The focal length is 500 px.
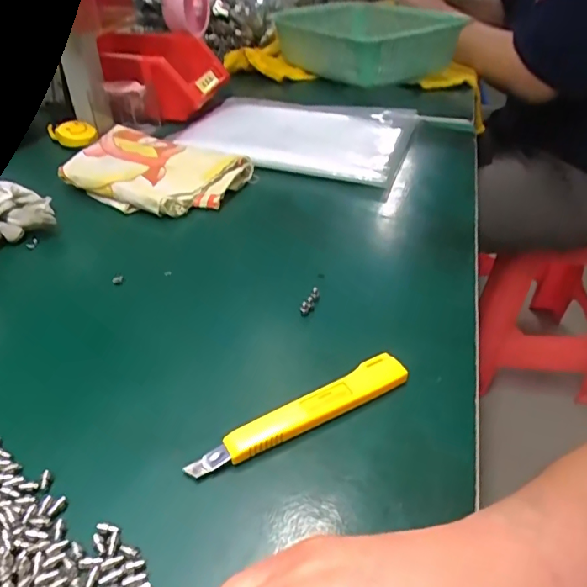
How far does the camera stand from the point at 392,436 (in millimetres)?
272

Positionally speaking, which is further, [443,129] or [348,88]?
[348,88]

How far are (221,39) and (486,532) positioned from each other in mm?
878

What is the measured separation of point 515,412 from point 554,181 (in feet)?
1.991

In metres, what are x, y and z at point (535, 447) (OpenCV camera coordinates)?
(0.615, 0.393, 1.265)

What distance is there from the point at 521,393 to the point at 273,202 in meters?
0.983

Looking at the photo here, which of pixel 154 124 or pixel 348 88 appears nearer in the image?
pixel 154 124

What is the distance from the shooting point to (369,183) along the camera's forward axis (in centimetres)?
50.3

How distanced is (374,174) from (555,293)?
116.2cm

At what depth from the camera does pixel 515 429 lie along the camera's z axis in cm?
125.6

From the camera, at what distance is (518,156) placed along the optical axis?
99.7cm

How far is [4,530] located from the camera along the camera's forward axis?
0.751 ft

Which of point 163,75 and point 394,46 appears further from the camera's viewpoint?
point 394,46

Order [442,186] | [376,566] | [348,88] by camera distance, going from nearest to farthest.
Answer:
[376,566], [442,186], [348,88]

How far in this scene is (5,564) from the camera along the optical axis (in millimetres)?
217

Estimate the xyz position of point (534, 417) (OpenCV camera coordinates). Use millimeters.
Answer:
(603, 310, 1244)

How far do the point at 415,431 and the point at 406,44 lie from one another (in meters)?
0.619

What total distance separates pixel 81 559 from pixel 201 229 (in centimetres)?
31.9

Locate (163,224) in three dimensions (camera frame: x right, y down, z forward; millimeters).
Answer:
(-124, -66, 476)

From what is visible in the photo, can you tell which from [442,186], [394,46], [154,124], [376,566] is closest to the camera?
[376,566]

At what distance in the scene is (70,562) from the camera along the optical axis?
221 mm

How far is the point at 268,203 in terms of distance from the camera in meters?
0.495

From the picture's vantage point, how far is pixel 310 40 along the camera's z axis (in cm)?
82.9
